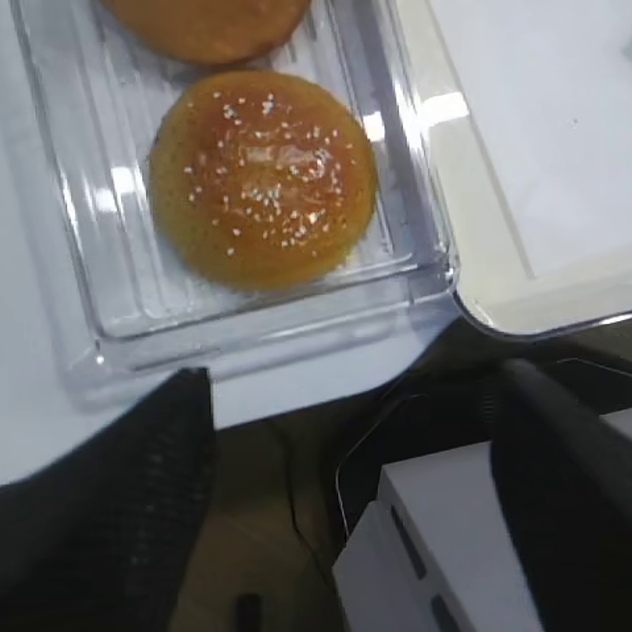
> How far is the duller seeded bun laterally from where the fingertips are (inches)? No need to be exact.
left by 1 inch
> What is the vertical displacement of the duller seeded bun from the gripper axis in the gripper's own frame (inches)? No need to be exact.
up by 1 inch
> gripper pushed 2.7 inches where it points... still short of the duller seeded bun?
yes
